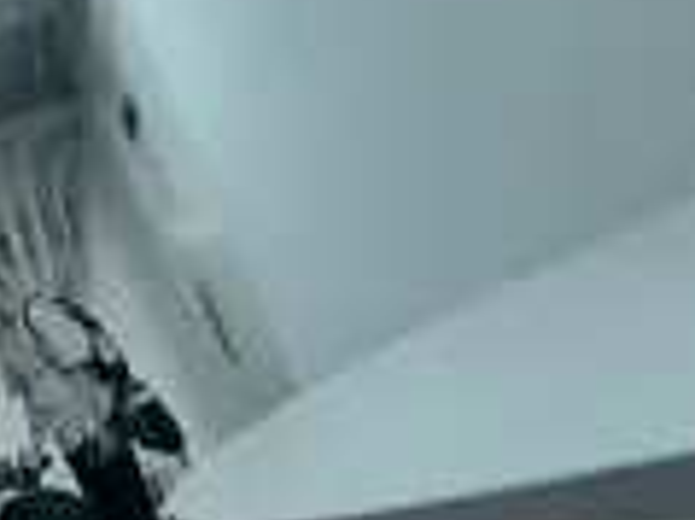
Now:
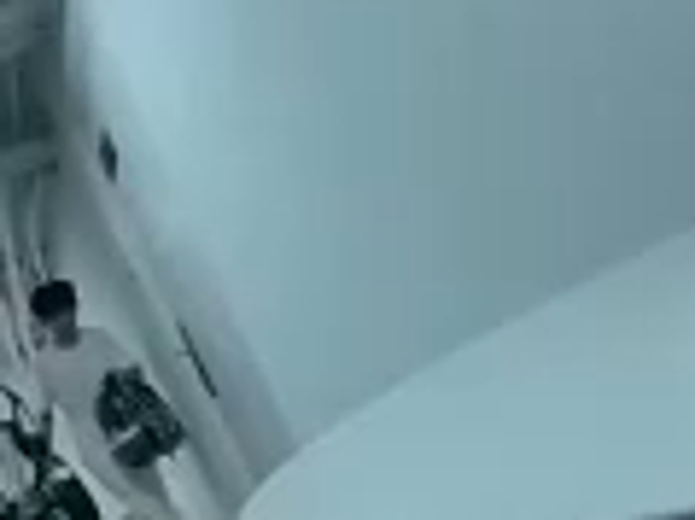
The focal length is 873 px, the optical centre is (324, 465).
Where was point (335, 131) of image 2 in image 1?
[348, 100]
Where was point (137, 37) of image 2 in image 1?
[157, 4]
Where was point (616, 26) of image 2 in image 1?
[616, 3]
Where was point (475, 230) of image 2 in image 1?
[482, 203]
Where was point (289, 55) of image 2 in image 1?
[303, 24]
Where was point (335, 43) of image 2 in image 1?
[348, 13]
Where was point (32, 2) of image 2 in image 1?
out of view
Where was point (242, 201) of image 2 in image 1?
[259, 167]
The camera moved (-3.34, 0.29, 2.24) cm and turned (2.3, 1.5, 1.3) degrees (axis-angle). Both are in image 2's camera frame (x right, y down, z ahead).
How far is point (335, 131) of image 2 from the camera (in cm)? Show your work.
Same point in image 1: (348, 100)
Lens distortion: too large to triangulate
Estimated depth ≈ 154.9 cm
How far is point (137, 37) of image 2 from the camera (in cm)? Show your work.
Same point in image 1: (157, 4)
Lens distortion: too large to triangulate
Estimated depth ≈ 223.3 cm
